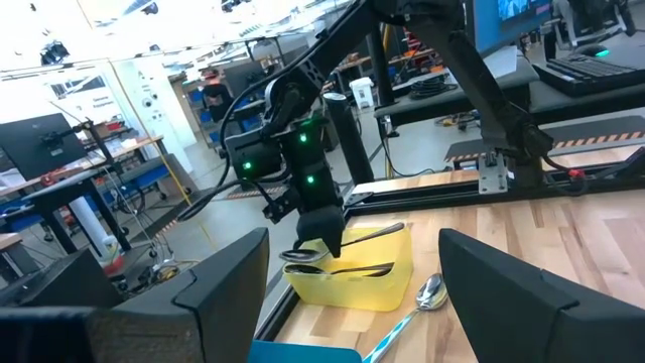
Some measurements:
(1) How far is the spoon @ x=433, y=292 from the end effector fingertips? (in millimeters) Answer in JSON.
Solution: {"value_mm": 383}
